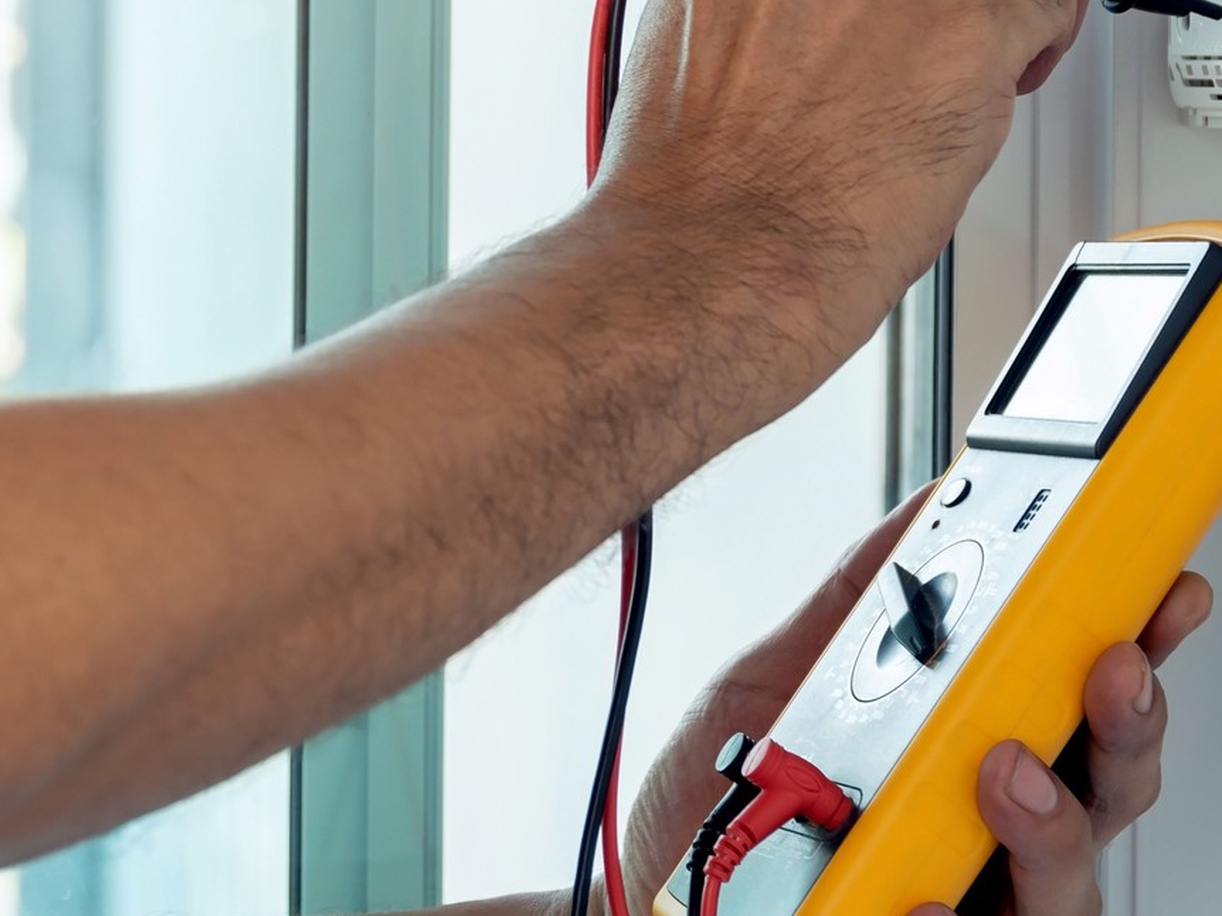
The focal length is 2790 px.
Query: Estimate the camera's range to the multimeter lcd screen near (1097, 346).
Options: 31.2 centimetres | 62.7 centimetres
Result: 62.7 centimetres
